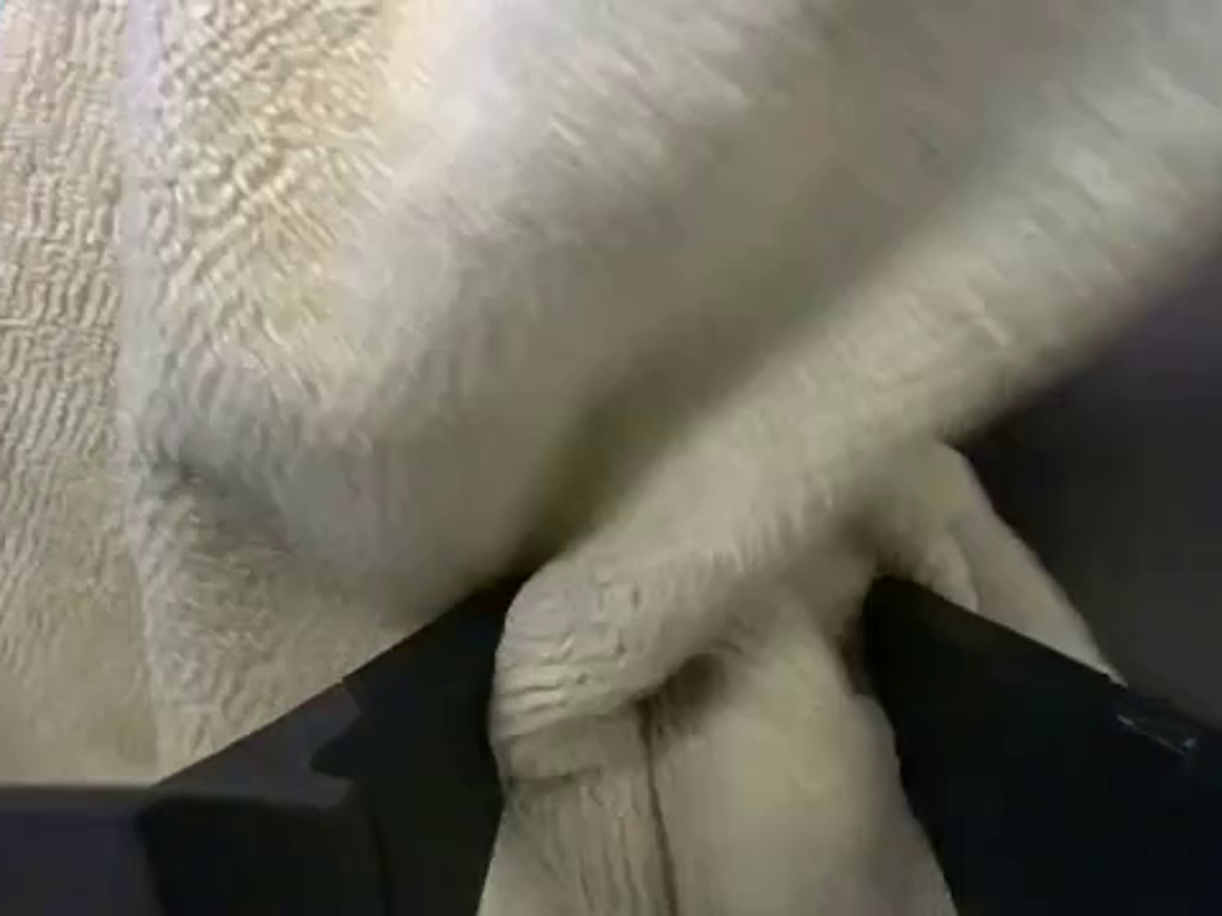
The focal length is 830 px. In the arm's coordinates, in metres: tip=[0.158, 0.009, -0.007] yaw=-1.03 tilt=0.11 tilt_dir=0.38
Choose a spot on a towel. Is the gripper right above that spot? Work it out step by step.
Towel: at (376, 302)
Going straight down, the gripper lands at: (701, 611)
Gap right in the picture ≈ -0.036 m
Gap up in the picture ≈ 0.040 m
Picture right, in the arm's axes = (cos(yaw), sin(yaw)) = (cos(-1.03), sin(-1.03)) = (0.515, -0.857)
Picture up, in the arm's axes = (-sin(yaw), cos(yaw)) = (0.857, 0.515)
Move = gap right · picture right + gap up · picture up = -0.036 · (0.515, -0.857) + 0.040 · (0.857, 0.515) = (0.016, 0.051) m
New position = tip + move = (0.158, 0.009) + (0.016, 0.051) = (0.174, 0.060) m
Distance to move = √(0.016² + 0.051²) = 0.053 m
Lined up (within 0.02 m)? 0.053 ≥ 0.02, so no
